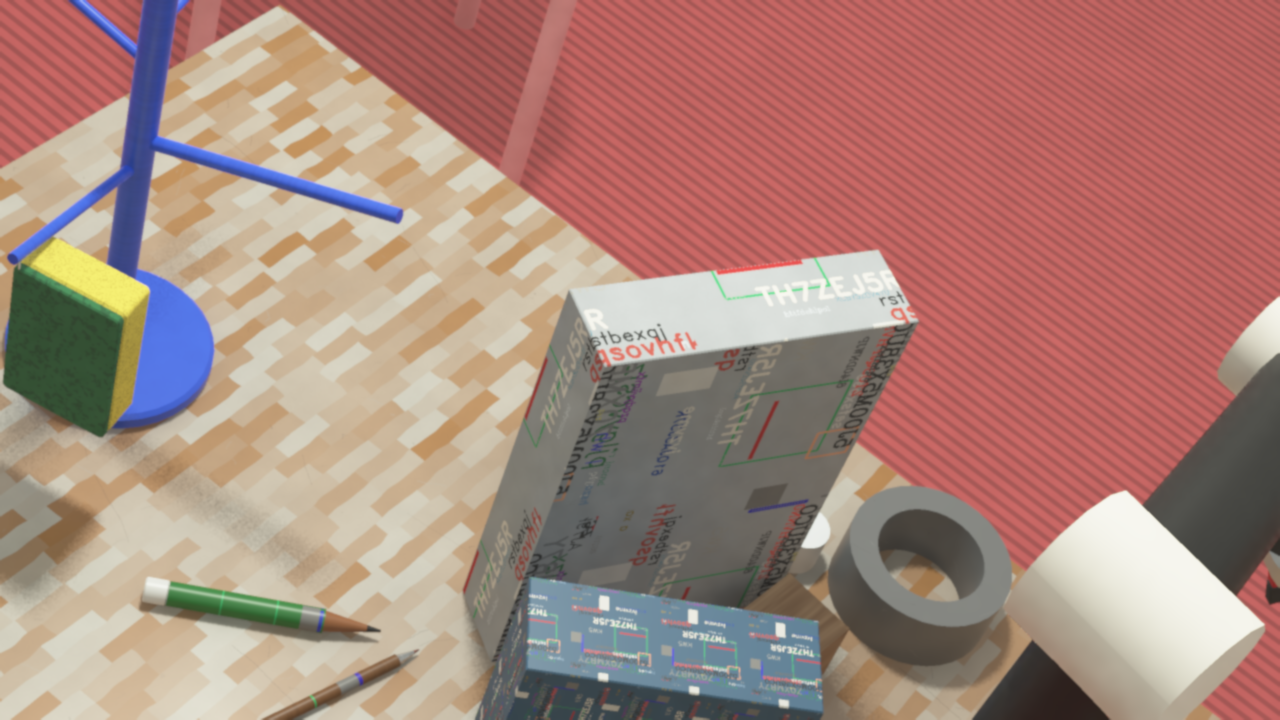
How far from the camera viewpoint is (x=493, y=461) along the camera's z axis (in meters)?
1.63

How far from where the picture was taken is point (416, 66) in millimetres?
3067

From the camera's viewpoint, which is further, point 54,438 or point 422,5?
point 422,5

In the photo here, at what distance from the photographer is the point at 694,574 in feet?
5.04

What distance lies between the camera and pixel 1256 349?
1221mm

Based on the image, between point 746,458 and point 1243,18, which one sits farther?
point 1243,18

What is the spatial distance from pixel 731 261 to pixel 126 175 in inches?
62.34

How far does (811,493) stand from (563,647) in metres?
0.28

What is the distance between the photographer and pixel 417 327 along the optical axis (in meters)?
1.69

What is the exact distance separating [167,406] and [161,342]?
0.05 meters

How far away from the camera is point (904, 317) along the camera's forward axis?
1394 mm

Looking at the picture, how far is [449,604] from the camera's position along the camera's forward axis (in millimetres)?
1547

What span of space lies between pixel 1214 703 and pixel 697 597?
1.34 meters

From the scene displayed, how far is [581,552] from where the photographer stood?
4.785ft

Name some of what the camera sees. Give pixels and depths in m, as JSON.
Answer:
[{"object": "sponge", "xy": [74, 335], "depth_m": 1.400}, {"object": "marker", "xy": [248, 607], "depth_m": 1.489}]

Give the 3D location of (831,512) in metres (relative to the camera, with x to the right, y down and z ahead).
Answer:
(0.134, 0.107, 1.681)

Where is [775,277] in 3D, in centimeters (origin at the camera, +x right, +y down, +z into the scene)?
(7.8, -4.8, 138.7)

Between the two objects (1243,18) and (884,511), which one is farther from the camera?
(1243,18)
